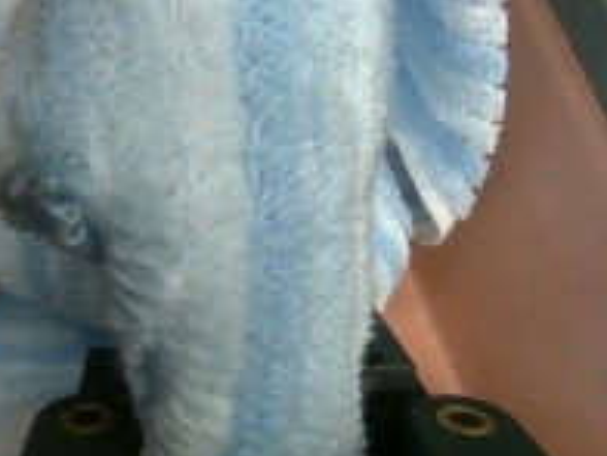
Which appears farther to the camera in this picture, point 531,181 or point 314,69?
point 531,181

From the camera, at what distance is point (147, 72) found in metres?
0.07

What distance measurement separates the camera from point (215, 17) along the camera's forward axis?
0.07m

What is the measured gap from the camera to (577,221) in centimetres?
16.0

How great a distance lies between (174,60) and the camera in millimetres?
66

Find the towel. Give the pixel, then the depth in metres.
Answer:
[249, 209], 0.068 metres

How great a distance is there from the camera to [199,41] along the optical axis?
6.7cm

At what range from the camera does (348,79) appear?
0.07m

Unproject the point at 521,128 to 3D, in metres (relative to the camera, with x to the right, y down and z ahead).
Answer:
(0.048, -0.022, 0.166)

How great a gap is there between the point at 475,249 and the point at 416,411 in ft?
0.38

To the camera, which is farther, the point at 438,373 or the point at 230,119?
the point at 438,373

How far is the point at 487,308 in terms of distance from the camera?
191 mm

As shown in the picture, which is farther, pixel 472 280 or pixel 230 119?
pixel 472 280

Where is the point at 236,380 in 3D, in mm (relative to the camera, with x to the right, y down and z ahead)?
(-7, 16, 69)

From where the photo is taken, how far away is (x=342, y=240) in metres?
0.07

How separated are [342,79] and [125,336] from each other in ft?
0.11

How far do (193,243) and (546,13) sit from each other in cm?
11.4

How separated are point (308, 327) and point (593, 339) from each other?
0.381 feet
